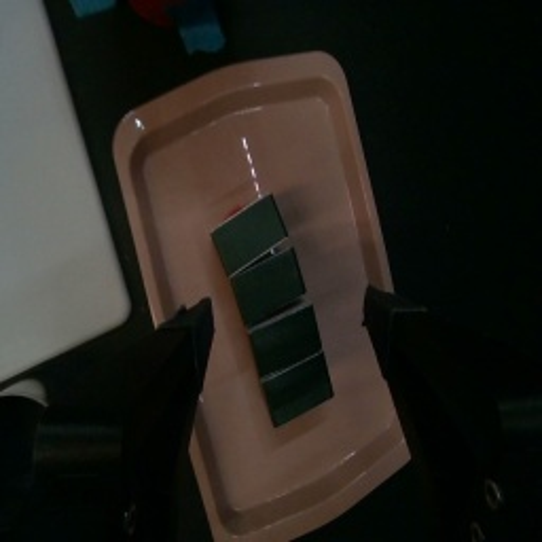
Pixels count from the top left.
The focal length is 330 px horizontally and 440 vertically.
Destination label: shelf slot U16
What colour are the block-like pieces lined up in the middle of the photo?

The pieces are dark green.

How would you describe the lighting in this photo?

Dim and dark

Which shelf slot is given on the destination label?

The label gives shelf slot U16.

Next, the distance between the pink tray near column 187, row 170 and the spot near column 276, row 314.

approx. 8.8 cm

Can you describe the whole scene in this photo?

A pinkish tray with rounded corners holds a row of four dark green, block-like pieces. Two dark gripper fingers reach in from either side, and part of a white object shows at the left. A few blue and red items are partly visible at the top against a dark surface.

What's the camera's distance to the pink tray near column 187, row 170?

approx. 20.6 cm

